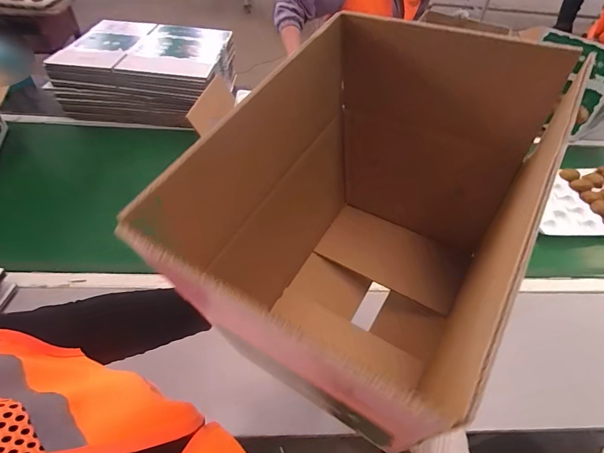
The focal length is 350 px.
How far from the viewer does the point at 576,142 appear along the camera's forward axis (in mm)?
1488

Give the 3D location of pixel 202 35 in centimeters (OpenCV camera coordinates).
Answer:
(-39.8, -75.9, 139.3)

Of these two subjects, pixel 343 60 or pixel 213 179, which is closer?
pixel 213 179

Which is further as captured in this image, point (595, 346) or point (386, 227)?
point (595, 346)

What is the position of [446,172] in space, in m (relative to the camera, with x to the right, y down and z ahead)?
(0.181, -0.068, 0.438)

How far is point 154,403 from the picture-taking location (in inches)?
10.84

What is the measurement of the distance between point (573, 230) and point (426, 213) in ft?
2.762

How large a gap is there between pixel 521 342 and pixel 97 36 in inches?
67.71

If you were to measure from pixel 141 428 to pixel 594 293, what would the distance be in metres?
1.121

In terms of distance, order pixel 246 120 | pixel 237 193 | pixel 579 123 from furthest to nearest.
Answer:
pixel 579 123, pixel 237 193, pixel 246 120

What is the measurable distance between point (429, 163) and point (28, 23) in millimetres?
2604

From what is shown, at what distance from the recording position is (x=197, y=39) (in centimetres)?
138.1

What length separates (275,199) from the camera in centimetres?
41.2

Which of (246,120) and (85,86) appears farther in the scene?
(85,86)

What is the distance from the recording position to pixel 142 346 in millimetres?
466

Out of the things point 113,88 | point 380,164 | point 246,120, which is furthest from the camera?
point 113,88

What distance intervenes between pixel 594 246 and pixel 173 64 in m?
1.476

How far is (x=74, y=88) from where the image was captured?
120.0 centimetres

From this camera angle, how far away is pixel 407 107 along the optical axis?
40.5 cm

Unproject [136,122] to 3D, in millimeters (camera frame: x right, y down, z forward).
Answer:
(-592, -371, 1253)

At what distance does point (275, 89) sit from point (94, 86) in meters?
1.153

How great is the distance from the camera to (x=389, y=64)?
378 mm

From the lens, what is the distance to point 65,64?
115.3cm
